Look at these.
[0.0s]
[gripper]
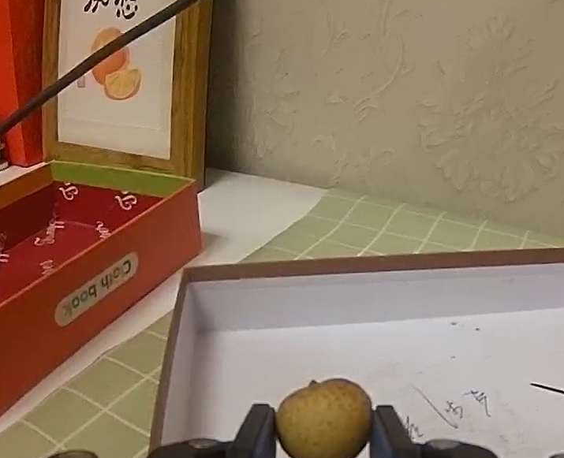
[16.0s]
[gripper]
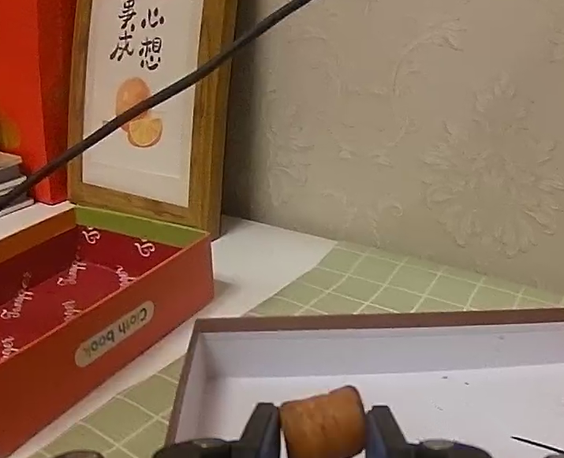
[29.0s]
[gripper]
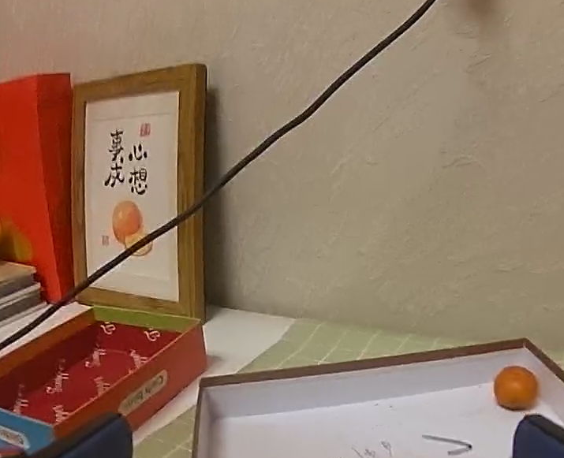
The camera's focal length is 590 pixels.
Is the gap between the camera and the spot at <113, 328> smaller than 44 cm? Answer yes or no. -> no
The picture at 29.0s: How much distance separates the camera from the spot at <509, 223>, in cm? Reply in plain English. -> The estimated depth of the spot at <509, 223> from the camera is 62.6 cm.
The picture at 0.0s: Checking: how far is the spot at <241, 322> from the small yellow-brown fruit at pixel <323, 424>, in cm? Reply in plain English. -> The spot at <241, 322> and the small yellow-brown fruit at pixel <323, 424> sit about 22.1 cm from each other.
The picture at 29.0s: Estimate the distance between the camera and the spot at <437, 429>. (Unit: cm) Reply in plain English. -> The camera sees the spot at <437, 429> at a depth of 48.6 cm.
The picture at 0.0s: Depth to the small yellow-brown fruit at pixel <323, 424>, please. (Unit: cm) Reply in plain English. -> Relative to the camera, the small yellow-brown fruit at pixel <323, 424> sits at a depth of 13.5 cm.
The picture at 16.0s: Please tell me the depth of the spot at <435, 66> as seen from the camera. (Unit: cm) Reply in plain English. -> The camera sees the spot at <435, 66> at a depth of 50.7 cm.
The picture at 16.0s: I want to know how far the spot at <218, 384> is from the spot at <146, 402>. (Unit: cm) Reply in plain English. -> The straight-line distance between the spot at <218, 384> and the spot at <146, 402> is 4.9 cm.
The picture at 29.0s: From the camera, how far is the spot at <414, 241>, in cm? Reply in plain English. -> The depth of the spot at <414, 241> is 68.7 cm.
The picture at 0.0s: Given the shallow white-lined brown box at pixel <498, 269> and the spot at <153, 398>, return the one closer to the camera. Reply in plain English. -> Depth-wise, of the shallow white-lined brown box at pixel <498, 269> and the spot at <153, 398>, the nearer is the spot at <153, 398>.
